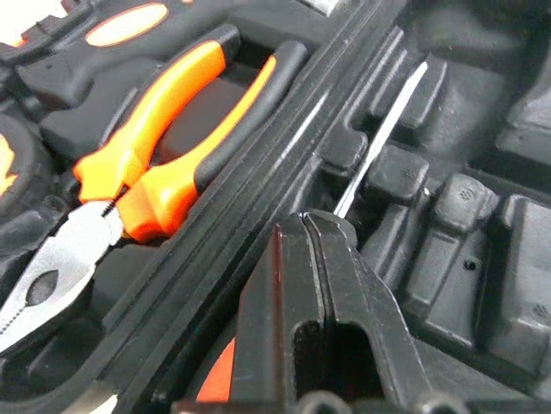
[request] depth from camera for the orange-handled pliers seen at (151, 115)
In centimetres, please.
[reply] 11.8 centimetres.
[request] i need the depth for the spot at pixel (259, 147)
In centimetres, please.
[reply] 10.7 centimetres.
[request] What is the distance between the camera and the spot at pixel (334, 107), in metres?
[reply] 0.120 metres.
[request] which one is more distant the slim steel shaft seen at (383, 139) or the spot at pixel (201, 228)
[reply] The slim steel shaft seen at (383, 139).
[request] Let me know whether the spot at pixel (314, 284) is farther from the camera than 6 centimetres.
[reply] Yes.
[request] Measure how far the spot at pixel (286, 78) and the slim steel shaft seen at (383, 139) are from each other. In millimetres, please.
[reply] 42 millimetres.
